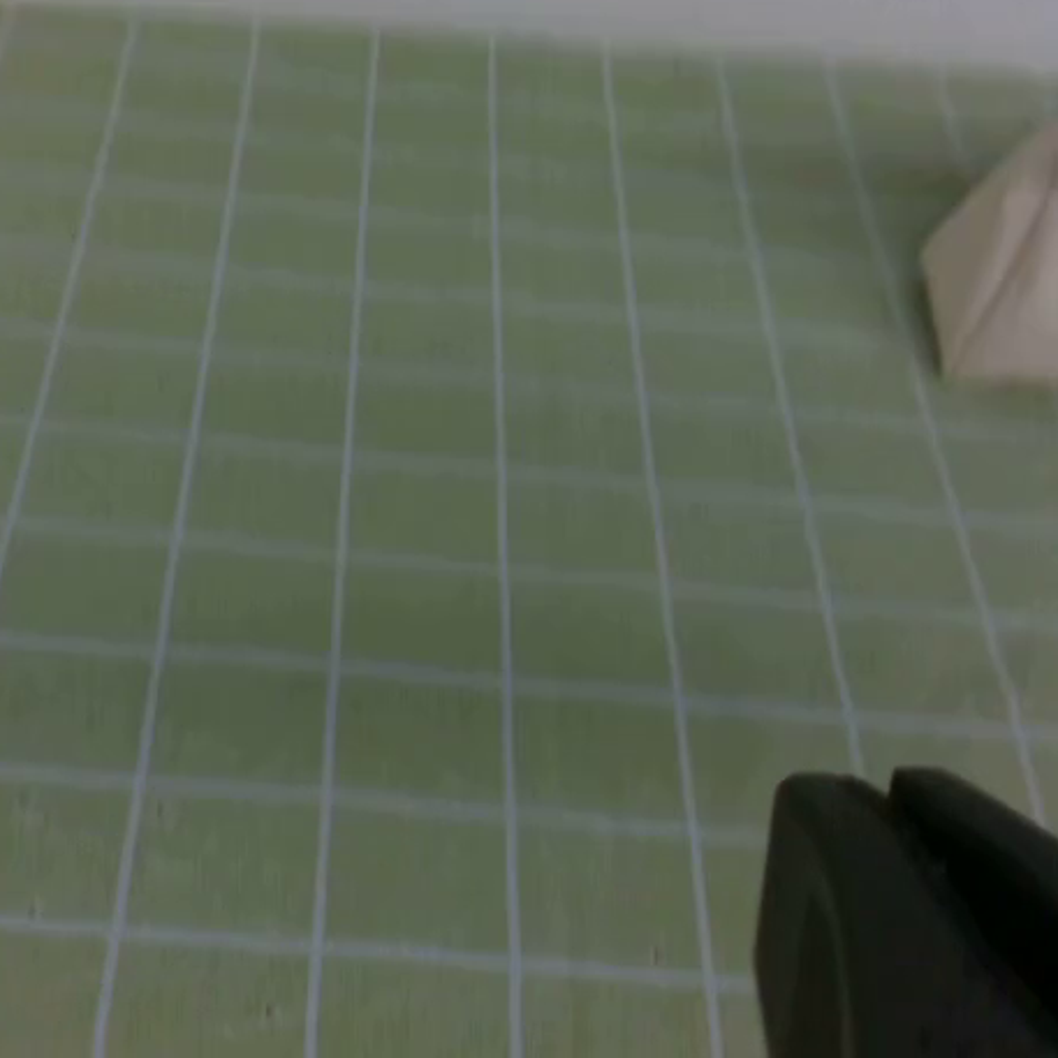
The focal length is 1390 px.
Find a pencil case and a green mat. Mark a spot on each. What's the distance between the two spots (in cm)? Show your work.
Pencil case: at (1012, 272), depth ≈ 45.6 cm
Green mat: at (295, 526), depth ≈ 41.9 cm
Gap across the image ≈ 24.5 cm
Depth gap = 45.6 - 41.9 = 3.7 cm
Total distance = √(gap across the image² + depth gap²) = √(24.5² + 3.7²) = 24.8 cm
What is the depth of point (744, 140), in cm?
56.4
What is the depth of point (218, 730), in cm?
37.5
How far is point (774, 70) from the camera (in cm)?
59.7
